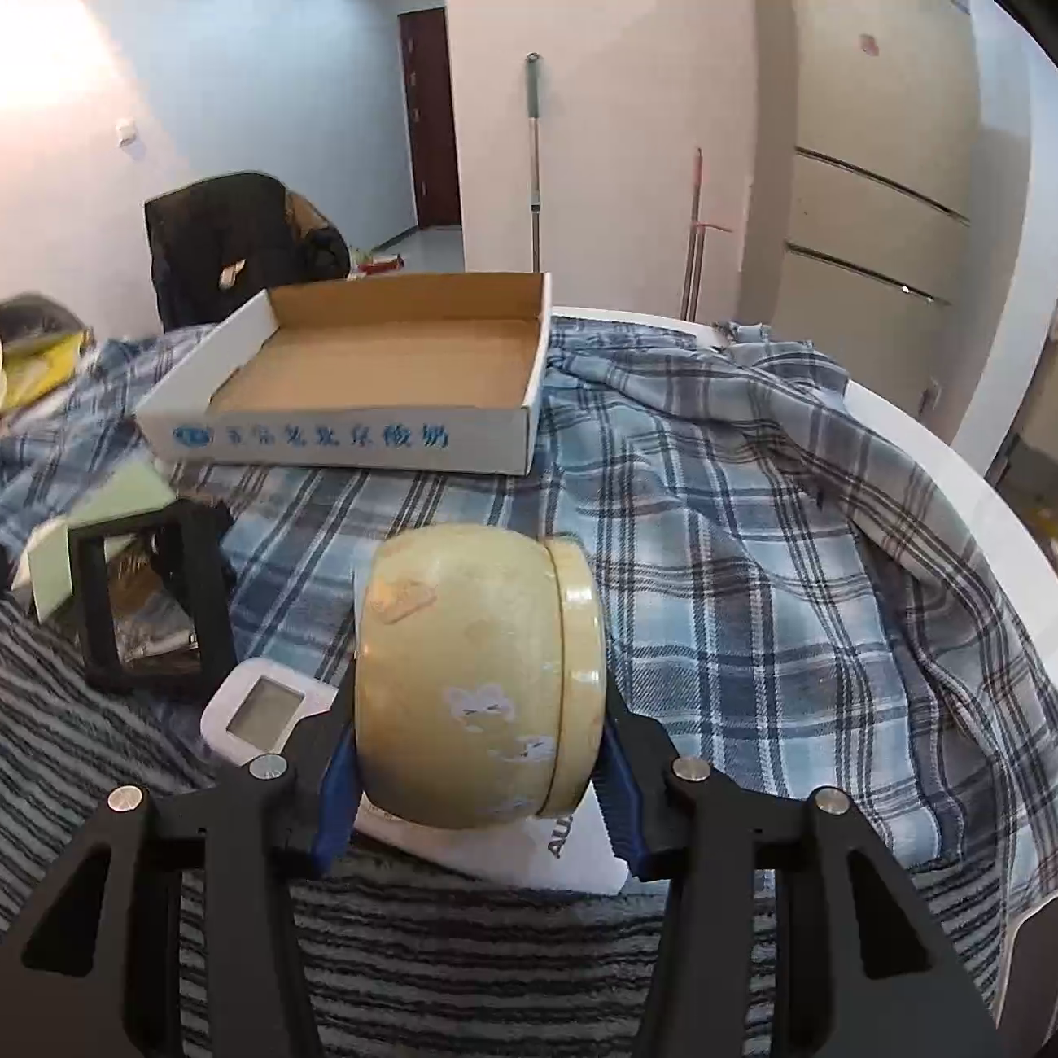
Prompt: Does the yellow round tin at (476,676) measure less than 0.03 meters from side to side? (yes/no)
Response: No

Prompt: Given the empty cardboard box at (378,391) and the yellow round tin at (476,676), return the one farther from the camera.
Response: the empty cardboard box

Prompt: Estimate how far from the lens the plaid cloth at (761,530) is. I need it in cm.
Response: 21.6 centimeters.

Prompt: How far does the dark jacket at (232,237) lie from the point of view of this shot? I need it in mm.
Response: 1151 millimeters or so.

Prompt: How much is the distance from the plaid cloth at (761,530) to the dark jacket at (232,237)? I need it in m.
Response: Around 1.551 meters.

